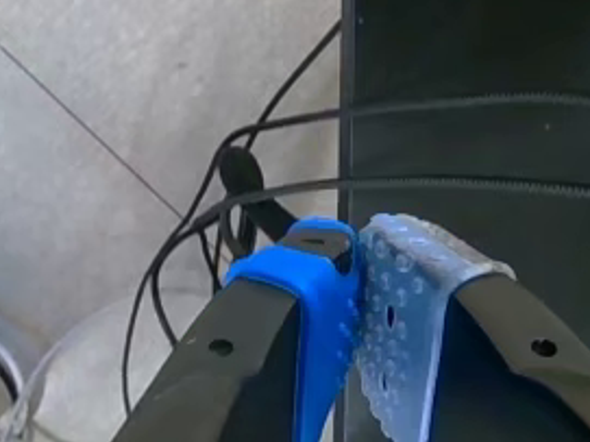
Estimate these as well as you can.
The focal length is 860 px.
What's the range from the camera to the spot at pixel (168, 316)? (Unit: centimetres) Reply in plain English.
The depth of the spot at pixel (168, 316) is 83.4 centimetres.

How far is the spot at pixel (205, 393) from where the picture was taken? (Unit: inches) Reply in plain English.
In camera coordinates, the spot at pixel (205, 393) has a depth of 3.2 inches.

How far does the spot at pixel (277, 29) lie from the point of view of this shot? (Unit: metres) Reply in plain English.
In this image, the depth of the spot at pixel (277, 29) is roughly 0.850 metres.

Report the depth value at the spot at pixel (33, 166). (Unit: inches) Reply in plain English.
The spot at pixel (33, 166) appears at a camera distance of 32.8 inches.

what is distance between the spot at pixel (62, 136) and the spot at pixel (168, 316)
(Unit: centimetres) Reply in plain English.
The direct distance between the spot at pixel (62, 136) and the spot at pixel (168, 316) works out to 20.5 centimetres.

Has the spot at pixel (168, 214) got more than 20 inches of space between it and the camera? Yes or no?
Yes

